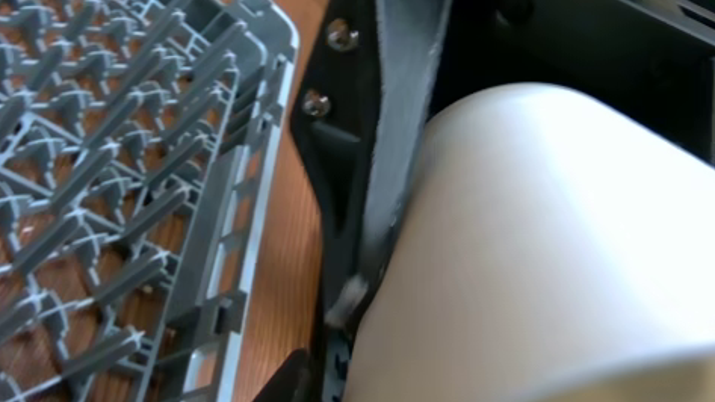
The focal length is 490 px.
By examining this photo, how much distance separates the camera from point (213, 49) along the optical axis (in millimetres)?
462

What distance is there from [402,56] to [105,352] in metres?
0.269

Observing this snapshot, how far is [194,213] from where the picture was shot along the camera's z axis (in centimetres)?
40.4

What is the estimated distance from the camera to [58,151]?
0.339 metres

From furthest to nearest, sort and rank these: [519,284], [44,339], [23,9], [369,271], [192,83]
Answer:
[192,83] → [23,9] → [44,339] → [369,271] → [519,284]

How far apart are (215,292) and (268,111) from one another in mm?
170

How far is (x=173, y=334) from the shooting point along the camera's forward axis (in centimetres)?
34.4

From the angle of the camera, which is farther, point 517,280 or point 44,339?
point 44,339

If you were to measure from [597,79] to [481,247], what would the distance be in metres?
0.079

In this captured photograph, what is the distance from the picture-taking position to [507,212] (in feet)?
0.267

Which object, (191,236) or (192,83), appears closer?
(191,236)

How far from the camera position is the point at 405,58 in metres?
0.098

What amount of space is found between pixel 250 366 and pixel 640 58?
0.360 metres

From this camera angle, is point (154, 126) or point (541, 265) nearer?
point (541, 265)

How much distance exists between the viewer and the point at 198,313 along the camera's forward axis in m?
0.331

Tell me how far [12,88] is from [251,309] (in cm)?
24.3

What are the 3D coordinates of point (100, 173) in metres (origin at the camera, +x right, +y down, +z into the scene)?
(-0.187, -0.020, 0.354)

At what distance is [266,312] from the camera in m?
0.432

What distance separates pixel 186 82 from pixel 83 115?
0.361ft

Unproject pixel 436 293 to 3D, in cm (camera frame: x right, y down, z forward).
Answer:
(1.3, 1.5, 7.9)

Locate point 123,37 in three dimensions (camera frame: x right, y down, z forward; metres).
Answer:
(-0.203, -0.142, 0.420)

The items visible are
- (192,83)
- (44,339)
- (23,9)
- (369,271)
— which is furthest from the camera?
(192,83)

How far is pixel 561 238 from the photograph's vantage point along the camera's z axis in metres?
0.073
